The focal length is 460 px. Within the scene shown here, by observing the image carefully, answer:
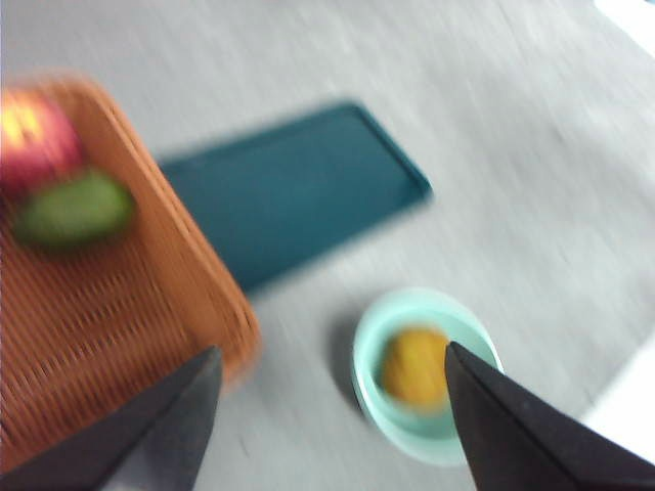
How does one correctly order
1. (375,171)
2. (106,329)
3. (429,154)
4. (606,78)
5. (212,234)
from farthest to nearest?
(606,78) → (429,154) → (375,171) → (212,234) → (106,329)

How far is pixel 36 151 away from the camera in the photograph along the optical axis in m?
0.327

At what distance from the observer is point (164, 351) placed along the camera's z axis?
34.3cm

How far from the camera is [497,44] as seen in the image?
2.276 feet

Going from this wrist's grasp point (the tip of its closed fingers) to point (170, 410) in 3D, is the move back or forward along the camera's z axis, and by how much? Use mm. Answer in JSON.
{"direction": "back", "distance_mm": 32}

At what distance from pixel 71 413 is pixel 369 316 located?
0.236 metres

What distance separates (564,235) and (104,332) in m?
0.477

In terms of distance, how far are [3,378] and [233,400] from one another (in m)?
0.152

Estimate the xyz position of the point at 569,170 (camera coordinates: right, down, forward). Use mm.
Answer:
(298, -96, 594)

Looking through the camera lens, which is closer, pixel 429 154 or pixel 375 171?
pixel 375 171

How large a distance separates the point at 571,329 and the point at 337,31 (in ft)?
1.488

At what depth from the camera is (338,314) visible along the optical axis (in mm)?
409

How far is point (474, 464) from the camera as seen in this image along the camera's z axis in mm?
104

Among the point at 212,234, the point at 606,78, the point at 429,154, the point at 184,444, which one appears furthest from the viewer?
the point at 606,78

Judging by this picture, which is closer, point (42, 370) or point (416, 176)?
point (42, 370)

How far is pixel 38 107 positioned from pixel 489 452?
0.375 meters

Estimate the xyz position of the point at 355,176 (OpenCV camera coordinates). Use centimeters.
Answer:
(2.1, -7.3, 48.8)

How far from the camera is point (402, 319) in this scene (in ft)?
1.284

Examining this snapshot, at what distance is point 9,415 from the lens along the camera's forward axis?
0.977 feet

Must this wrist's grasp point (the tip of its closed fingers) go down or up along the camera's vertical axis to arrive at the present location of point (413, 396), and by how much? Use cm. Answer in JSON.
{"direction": "down", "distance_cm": 8.5}

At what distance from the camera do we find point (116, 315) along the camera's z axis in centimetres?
34.6

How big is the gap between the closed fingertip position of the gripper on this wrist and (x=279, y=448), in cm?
25.4

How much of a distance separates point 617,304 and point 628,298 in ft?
0.067

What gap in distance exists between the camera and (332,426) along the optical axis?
36.3cm

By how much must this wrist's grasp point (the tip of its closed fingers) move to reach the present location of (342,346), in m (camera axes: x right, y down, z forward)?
(0.005, 0.056, 0.273)

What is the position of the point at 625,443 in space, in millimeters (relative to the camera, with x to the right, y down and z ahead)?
(265, 180, 425)

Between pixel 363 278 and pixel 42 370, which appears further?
pixel 363 278
